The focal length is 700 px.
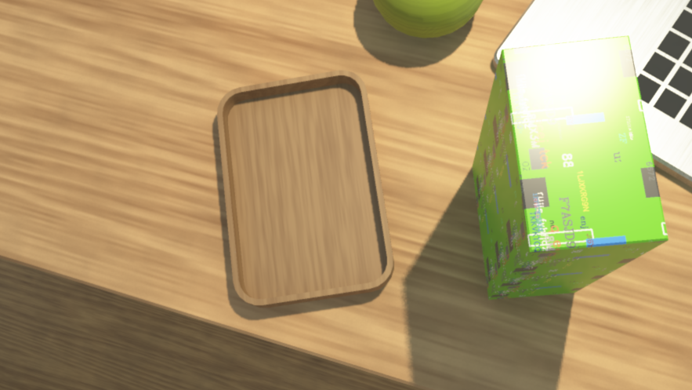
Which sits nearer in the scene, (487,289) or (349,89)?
(487,289)

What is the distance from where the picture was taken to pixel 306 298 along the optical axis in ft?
1.486

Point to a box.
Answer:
(564, 169)

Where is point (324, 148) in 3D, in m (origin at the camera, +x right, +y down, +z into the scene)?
(-0.015, -0.032, 0.492)

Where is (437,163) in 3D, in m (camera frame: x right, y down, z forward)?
(0.063, -0.022, 0.484)

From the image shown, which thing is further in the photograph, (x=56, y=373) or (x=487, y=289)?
(x=56, y=373)

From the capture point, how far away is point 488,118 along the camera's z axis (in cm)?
37.5

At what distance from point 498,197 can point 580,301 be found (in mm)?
132

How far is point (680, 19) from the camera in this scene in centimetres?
48.0

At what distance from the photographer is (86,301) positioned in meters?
1.359

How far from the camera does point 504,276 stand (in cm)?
37.1

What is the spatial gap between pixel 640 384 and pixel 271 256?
0.817 ft

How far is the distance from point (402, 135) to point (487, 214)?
0.335ft

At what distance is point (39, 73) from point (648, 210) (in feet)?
1.461

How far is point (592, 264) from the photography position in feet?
1.090

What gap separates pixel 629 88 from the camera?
0.300 meters

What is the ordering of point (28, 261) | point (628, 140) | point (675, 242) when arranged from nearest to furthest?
point (628, 140) < point (675, 242) < point (28, 261)

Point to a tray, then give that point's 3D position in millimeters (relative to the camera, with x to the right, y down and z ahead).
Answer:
[303, 191], at (-29, -3, 486)

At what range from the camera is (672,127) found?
1.517 ft
